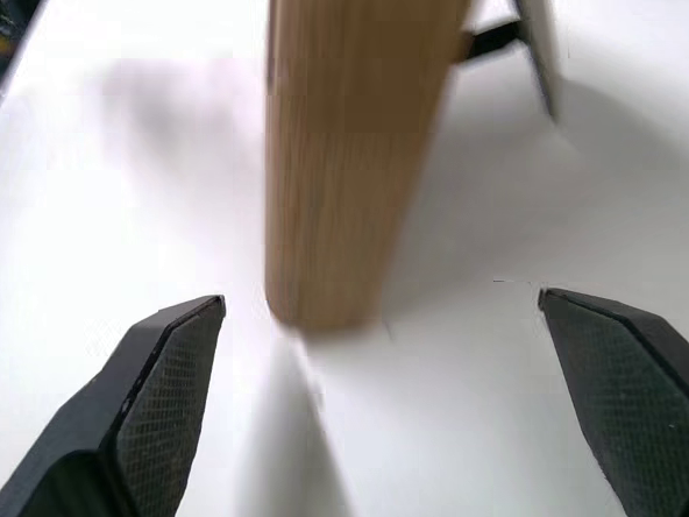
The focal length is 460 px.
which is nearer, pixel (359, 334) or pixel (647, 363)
Pixel (647, 363).

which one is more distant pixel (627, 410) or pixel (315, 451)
Pixel (315, 451).

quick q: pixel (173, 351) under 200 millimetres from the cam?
Yes.

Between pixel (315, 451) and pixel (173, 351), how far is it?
53 millimetres.

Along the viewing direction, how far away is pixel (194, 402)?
81 millimetres.

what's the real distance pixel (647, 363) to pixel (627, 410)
9 millimetres.

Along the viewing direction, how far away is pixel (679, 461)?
62 millimetres.

